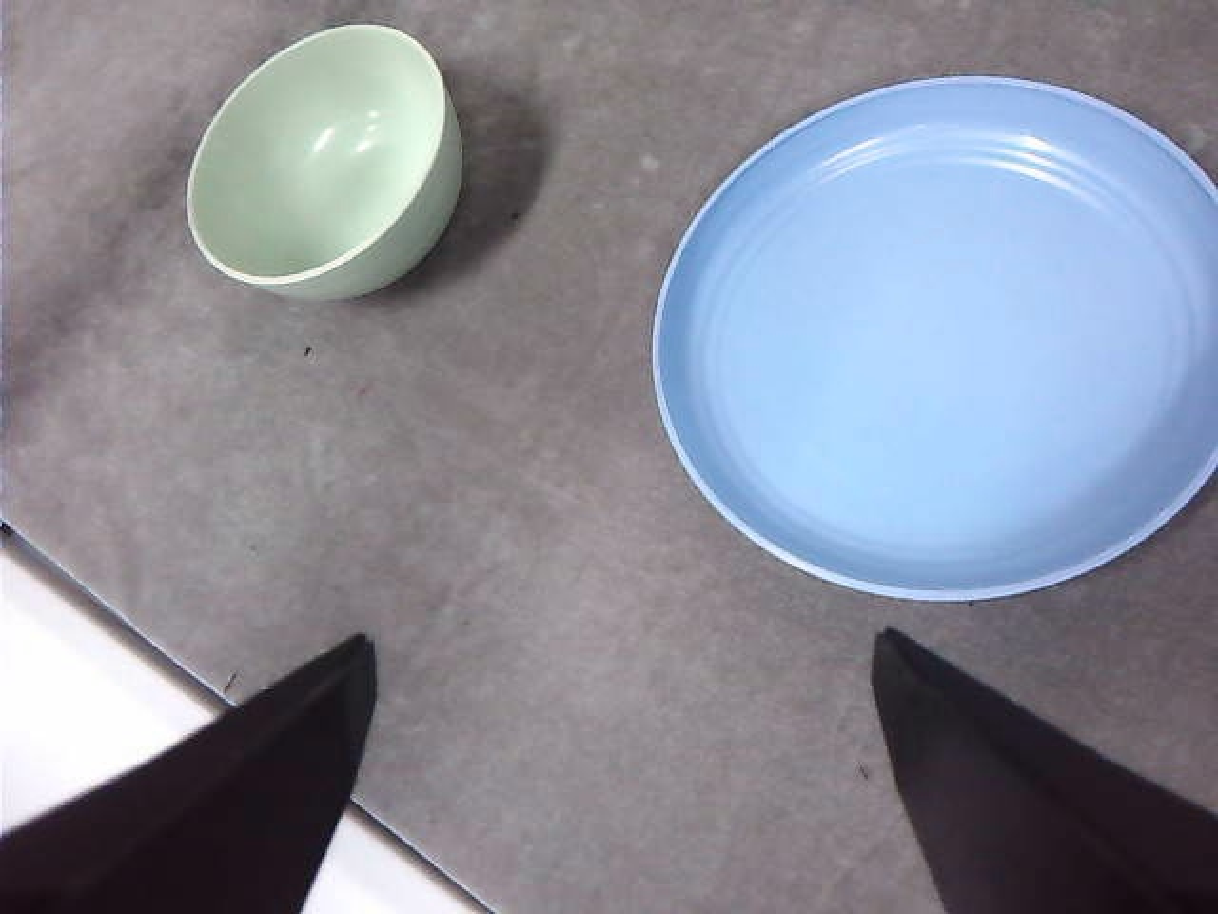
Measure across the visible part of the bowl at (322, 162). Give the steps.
Physical size ~ 12.8 cm
Edge pixels: (193, 162), (461, 162)
Size in pixels = 461 - 193 = 268 px
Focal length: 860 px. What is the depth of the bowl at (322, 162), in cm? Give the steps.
Distance = focal length * physical size / size in pixels = 860 * 12.8 / 268 = 41.1 cm
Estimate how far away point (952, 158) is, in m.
0.347
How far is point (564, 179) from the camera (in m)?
0.406
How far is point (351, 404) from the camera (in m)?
0.404
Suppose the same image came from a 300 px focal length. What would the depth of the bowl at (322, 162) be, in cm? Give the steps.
Distance = focal length * physical size / size in pixels = 300 * 12.8 / 268 = 14.3 cm
